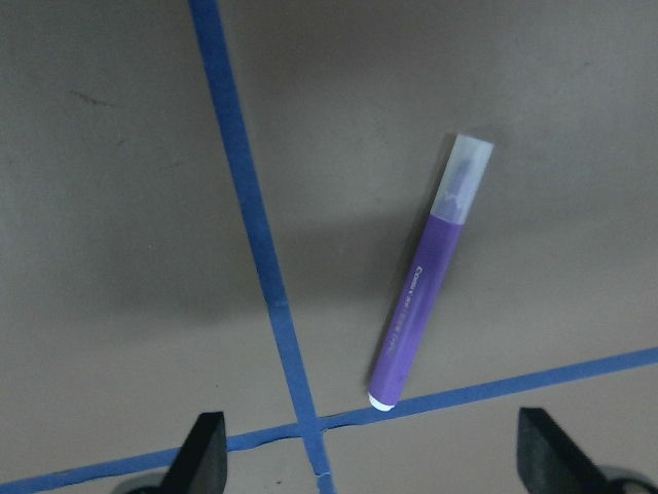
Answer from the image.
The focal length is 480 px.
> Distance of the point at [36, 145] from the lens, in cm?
18.2 cm.
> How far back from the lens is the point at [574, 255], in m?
0.216 m.
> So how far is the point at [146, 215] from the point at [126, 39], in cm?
6.6 cm.
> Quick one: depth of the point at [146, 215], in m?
0.195 m.
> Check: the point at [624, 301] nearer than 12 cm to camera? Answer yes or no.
No.
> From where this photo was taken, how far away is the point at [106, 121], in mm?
181 mm.
